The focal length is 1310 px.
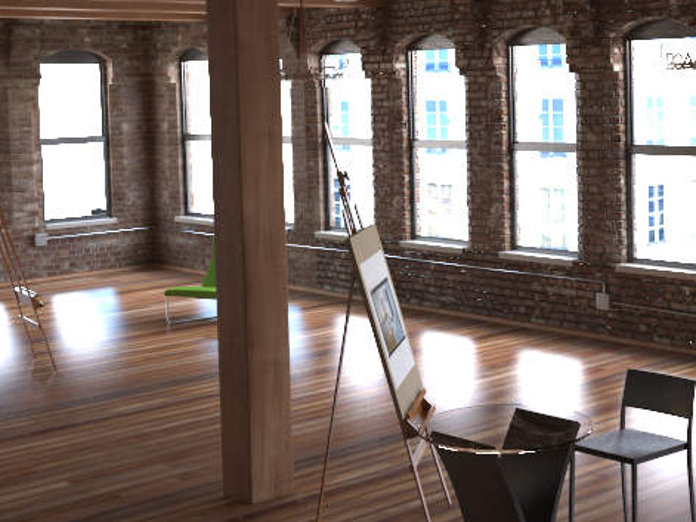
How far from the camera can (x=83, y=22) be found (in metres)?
16.7

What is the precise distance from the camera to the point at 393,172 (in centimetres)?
1372

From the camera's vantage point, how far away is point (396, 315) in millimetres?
7180

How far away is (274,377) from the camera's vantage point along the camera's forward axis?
757cm

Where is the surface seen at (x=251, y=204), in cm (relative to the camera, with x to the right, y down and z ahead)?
(-53, -32, 737)

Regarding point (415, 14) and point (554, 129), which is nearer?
point (554, 129)

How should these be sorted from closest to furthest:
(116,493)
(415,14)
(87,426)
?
(116,493), (87,426), (415,14)

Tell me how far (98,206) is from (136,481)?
9560 mm

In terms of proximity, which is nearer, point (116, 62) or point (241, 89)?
point (241, 89)

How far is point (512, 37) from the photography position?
12337 millimetres

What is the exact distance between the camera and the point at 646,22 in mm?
11049

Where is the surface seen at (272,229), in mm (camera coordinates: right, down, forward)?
(-417, -178, 7470)

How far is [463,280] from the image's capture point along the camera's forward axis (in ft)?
42.8

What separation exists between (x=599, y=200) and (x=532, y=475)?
634cm

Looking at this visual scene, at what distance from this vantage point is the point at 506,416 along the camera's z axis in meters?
5.57

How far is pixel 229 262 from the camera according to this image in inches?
294

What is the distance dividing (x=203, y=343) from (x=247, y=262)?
5.01 metres

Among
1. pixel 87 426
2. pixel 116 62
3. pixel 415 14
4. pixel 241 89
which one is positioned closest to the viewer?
pixel 241 89

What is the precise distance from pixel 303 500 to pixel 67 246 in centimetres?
998

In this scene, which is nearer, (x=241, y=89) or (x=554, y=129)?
(x=241, y=89)

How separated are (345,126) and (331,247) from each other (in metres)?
1.35

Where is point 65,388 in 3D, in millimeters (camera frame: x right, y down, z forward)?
(-2191, 982, 10735)

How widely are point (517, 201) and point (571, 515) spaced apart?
22.8 feet
